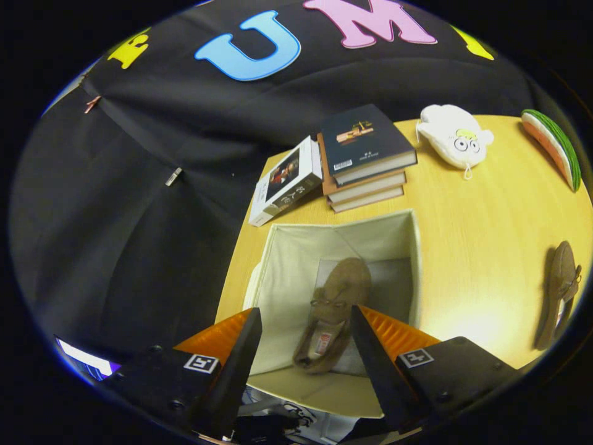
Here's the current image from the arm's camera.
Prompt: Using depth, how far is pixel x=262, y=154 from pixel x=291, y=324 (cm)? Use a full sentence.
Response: Measured point to point, pixel x=262, y=154 and pixel x=291, y=324 are 76.0 cm apart.

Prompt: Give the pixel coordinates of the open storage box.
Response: x=288, y=260

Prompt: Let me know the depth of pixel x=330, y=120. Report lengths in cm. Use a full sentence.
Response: Pixel x=330, y=120 has a depth from the camera of 49.3 cm.

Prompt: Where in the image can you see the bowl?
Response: I can't answer that: there isn't a bowl in the photo.

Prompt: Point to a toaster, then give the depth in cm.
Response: This photo doesn't show any toaster.

